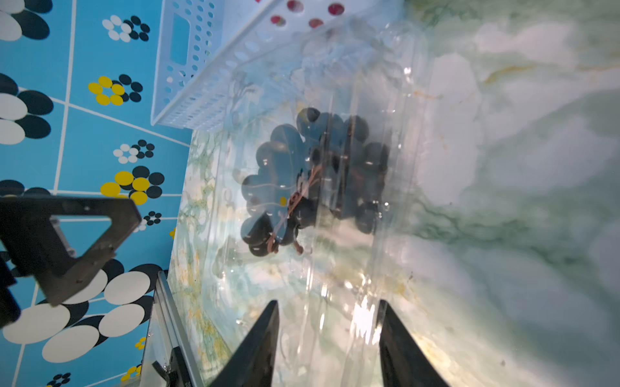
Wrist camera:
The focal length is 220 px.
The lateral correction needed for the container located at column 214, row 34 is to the left.
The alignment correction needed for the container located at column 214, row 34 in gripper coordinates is 176 millimetres to the left and 141 millimetres up.
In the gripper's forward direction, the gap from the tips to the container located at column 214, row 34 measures 347 millimetres.
